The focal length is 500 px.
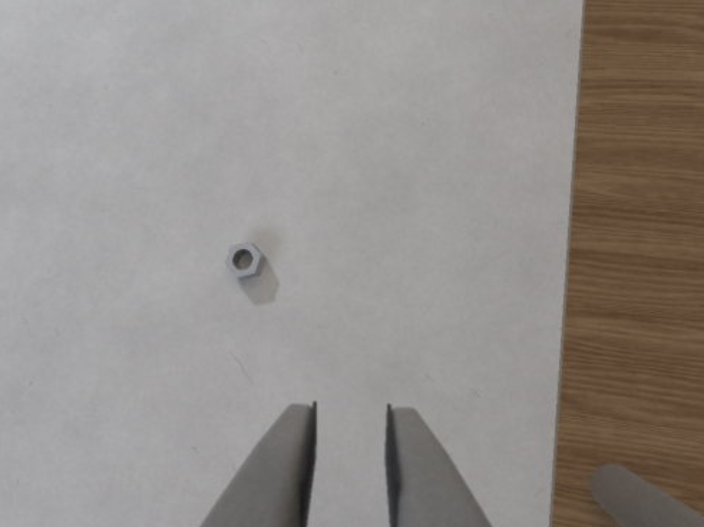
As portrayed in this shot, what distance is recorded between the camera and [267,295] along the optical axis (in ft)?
0.958

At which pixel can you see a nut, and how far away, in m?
[237, 255], 0.293 m

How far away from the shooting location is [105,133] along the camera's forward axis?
0.330 metres

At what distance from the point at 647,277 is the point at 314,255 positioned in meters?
1.008

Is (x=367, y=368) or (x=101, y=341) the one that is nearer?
(x=367, y=368)

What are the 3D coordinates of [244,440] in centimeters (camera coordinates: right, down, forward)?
(-6.0, 9.8, 28.0)

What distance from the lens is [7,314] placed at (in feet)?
1.046

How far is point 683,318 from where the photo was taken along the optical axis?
3.408 ft

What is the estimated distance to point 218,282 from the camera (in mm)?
299

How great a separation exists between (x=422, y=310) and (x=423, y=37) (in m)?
0.165

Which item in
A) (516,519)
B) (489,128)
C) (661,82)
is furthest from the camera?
(661,82)

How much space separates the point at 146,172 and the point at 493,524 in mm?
285

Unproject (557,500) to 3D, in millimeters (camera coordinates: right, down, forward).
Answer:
(415, 481, 1019)

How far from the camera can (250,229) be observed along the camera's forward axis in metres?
0.301

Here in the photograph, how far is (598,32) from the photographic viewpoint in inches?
46.27

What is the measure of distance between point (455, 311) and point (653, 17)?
48.98 inches

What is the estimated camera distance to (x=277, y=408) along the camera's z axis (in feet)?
0.917

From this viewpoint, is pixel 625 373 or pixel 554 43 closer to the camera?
pixel 554 43
